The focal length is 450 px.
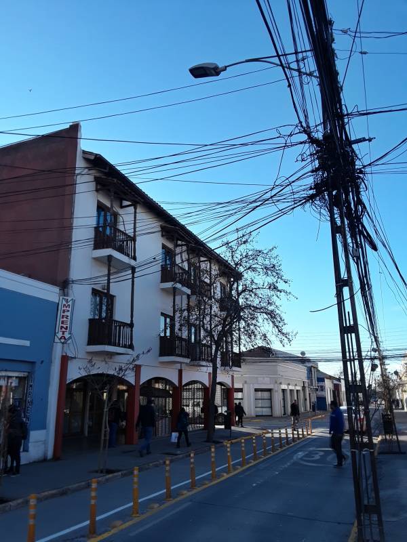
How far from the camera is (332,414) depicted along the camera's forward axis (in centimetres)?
1368

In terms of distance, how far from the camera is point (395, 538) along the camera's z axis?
21.0 ft

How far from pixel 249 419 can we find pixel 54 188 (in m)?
30.9

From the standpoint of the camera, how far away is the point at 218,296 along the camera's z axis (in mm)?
23641

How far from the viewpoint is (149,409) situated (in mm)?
15719

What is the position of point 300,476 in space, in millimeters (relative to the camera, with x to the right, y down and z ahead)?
(2552, 5396, 11711)

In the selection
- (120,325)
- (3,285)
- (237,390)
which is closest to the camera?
(3,285)

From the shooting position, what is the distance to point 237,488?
32.8 ft

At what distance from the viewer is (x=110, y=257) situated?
17.4 m

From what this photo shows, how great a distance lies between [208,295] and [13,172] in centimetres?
1017

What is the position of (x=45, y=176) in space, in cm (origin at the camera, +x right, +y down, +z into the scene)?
(-617, -368, 1739)

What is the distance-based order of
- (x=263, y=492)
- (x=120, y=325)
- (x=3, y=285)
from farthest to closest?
(x=120, y=325)
(x=3, y=285)
(x=263, y=492)

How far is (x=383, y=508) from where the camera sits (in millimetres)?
8359

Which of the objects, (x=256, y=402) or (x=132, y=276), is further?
(x=256, y=402)

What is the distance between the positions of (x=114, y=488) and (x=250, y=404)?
118 ft

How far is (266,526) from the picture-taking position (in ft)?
23.2

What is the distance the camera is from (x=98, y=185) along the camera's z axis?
59.6 feet

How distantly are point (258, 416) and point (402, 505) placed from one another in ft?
123

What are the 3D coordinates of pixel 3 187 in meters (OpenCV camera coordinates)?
(-8.27, -3.46, 18.44)

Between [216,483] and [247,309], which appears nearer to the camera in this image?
[216,483]

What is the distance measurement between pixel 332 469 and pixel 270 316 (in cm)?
880

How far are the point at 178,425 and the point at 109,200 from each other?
993 cm

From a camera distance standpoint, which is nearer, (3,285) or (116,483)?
(116,483)
